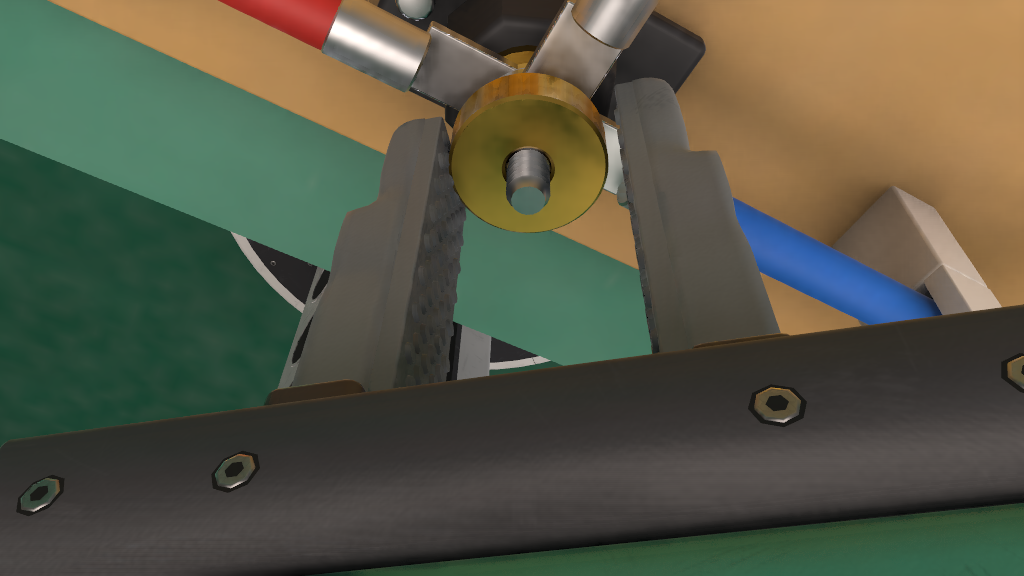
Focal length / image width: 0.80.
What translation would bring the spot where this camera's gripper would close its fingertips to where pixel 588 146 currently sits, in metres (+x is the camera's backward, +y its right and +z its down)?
(0.011, 0.009, 0.002)

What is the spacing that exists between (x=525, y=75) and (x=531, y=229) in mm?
30

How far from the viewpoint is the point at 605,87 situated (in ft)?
0.57

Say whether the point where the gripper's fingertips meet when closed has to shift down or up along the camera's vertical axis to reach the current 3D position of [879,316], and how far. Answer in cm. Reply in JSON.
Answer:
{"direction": "down", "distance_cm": 3.5}

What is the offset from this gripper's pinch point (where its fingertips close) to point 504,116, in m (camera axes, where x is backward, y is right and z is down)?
(0.015, -0.006, -0.002)

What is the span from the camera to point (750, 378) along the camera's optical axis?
74 millimetres

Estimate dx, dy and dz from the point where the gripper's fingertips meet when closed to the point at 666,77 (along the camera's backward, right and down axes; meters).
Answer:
(-0.033, 0.032, -0.022)

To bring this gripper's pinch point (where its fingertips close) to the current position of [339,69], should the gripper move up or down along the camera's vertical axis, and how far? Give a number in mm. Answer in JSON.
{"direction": "up", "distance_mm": 26}

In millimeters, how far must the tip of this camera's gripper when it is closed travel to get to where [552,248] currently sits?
86

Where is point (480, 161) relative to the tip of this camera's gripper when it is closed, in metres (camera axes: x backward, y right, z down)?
(0.009, -0.011, 0.005)

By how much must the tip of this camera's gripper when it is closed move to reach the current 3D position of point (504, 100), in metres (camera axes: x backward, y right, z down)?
(0.017, -0.006, -0.005)

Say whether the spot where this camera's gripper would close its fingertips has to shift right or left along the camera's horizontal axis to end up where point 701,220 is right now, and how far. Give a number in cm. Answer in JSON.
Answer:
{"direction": "right", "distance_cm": 2.2}

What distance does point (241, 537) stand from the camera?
2.84 inches

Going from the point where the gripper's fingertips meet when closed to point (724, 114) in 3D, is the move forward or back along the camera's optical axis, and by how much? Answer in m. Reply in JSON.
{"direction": "forward", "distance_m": 0.046}

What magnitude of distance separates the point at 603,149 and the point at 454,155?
0.03 metres

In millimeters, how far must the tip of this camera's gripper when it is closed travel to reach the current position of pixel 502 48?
23

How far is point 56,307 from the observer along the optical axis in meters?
1.40

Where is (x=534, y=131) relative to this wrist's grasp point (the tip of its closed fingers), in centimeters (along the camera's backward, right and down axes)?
(1.3, -0.1, 0.0)

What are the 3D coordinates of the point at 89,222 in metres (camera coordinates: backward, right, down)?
(-1.290, -0.662, -0.103)
